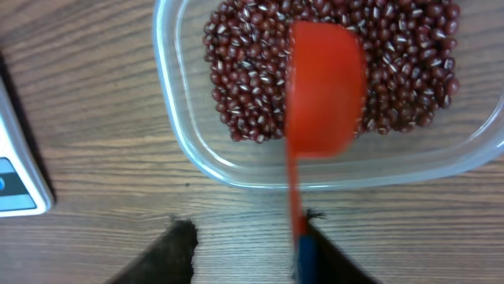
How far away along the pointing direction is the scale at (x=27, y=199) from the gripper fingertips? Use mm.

119 mm.

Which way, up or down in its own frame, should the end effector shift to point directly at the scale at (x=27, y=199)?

Down.

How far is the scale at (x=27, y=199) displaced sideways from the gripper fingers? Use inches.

Left 8.2 in.

